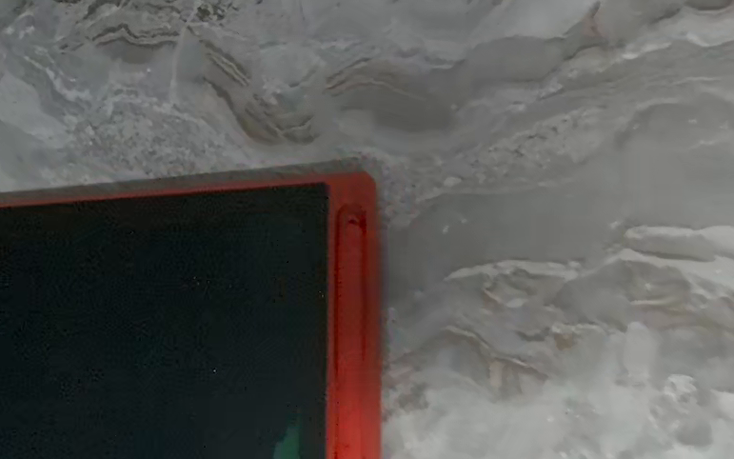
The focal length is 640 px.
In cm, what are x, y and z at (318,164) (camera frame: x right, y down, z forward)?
(-1.6, -2.0, 22.6)

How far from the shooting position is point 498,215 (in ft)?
0.670

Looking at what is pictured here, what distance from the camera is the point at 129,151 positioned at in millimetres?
250

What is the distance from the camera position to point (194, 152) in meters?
0.242

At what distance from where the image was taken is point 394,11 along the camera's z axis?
0.739 ft

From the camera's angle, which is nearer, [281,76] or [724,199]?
[724,199]

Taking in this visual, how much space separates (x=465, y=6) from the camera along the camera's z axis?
218 mm

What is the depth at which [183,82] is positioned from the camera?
24.8cm

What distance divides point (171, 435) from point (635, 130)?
179 millimetres

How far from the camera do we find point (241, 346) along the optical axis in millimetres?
218

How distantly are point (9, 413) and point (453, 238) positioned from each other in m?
0.172

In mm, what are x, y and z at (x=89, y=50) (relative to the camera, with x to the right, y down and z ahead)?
(-103, -61, 262)

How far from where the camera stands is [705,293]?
0.181 m

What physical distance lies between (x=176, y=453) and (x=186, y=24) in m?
0.144

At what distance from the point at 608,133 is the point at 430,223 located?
62mm

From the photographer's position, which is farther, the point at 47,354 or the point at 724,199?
the point at 47,354

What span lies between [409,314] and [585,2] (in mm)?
108

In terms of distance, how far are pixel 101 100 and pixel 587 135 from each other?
17.8 centimetres

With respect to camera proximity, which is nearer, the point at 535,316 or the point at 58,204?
the point at 535,316

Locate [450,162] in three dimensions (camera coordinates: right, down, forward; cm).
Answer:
(2.8, -2.0, 21.2)

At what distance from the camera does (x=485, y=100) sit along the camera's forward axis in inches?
8.32
